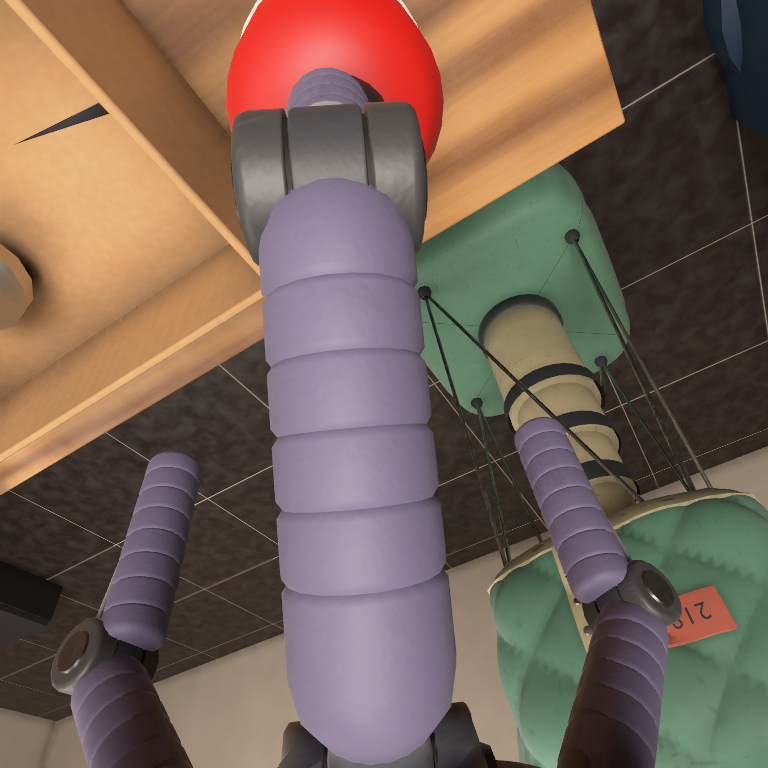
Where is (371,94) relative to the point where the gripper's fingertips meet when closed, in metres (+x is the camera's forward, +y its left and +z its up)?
(0.028, -0.004, 0.081)

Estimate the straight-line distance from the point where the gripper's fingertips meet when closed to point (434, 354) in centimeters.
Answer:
105.7

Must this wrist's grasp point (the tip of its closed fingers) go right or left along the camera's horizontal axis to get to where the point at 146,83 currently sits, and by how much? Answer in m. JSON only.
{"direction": "left", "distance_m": 0.103}

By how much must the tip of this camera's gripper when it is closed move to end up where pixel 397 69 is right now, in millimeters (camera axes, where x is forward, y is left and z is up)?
(40, -12, 95)

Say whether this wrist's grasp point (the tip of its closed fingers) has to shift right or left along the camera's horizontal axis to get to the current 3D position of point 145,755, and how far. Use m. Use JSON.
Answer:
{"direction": "left", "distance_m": 0.031}

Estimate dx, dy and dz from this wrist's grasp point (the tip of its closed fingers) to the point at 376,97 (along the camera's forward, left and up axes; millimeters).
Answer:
(29, -6, 81)

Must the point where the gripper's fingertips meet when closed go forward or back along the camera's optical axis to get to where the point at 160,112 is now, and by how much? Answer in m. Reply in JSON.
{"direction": "forward", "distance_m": 0.120}

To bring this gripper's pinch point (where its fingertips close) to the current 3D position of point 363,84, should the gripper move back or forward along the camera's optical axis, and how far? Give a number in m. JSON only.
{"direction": "forward", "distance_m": 0.031}

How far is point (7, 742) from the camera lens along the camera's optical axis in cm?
268.9

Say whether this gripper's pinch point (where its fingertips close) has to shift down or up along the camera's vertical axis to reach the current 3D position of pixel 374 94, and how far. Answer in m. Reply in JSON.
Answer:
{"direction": "up", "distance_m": 0.082}

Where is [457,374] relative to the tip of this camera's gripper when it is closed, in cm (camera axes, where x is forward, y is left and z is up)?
(109.4, -17.3, 1.7)

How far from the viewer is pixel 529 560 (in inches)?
25.89

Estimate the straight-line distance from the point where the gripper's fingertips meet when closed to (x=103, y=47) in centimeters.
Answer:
20.5

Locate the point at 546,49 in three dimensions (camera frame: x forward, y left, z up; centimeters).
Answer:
(31.3, -9.3, 19.2)

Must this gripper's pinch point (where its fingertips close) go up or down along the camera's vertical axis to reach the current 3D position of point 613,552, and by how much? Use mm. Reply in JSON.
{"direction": "down", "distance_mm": 41}

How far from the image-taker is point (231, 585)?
2141mm

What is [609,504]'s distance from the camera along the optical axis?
767mm
